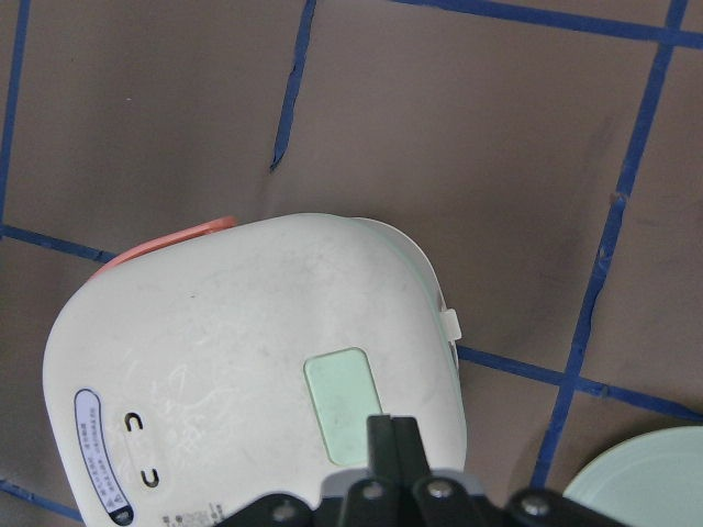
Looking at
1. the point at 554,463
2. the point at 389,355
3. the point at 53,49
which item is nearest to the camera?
the point at 389,355

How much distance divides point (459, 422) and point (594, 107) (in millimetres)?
242

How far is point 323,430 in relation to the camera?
20.1 cm

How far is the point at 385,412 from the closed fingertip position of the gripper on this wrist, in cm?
3.9

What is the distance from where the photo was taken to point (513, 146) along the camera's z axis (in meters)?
0.353

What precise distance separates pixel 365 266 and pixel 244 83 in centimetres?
24.7

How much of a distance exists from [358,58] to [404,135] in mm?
65

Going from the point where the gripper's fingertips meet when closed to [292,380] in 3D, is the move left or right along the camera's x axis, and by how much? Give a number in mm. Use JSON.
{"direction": "left", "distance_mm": 37}

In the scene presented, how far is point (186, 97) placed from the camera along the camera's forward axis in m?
0.397

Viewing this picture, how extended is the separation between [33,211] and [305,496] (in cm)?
37.2

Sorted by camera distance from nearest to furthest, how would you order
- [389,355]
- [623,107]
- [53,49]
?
[389,355] → [623,107] → [53,49]

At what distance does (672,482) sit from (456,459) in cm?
23.1

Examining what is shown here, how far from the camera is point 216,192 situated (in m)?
0.399

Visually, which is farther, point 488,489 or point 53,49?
point 53,49

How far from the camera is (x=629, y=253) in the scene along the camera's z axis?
344mm

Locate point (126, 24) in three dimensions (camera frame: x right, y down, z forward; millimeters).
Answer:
(-183, -187, 401)

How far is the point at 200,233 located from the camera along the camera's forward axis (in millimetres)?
244

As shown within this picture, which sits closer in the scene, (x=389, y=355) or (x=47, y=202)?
(x=389, y=355)

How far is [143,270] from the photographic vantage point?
21.8cm

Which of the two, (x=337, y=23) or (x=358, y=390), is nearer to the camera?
(x=358, y=390)

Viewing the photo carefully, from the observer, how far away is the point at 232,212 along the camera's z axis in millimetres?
398

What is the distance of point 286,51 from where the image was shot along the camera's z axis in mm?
378

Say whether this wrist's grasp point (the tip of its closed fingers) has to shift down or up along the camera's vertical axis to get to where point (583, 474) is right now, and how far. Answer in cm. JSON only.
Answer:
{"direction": "down", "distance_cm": 8.5}

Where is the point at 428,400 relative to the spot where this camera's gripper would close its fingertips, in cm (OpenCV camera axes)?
(1.7, -0.5, 4.1)

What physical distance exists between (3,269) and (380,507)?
46.8 centimetres

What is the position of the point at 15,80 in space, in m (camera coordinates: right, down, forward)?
(-0.290, -0.152, 0.426)

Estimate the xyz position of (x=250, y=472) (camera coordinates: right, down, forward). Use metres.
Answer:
(-0.044, 0.087, 0.208)
